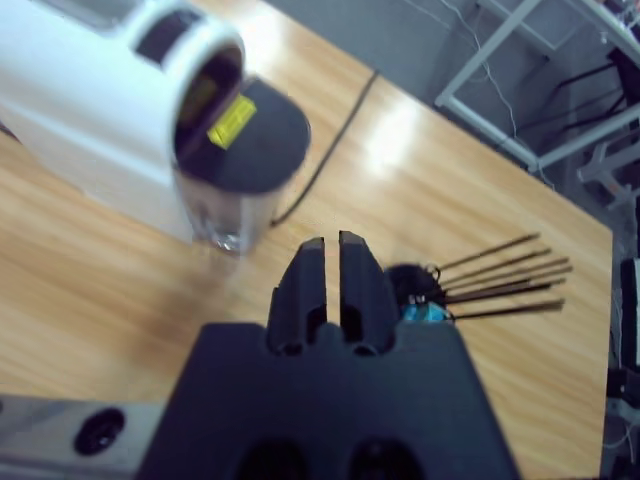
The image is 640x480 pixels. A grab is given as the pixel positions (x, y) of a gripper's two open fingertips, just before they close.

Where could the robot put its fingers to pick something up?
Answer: [[518, 296], [527, 322]]

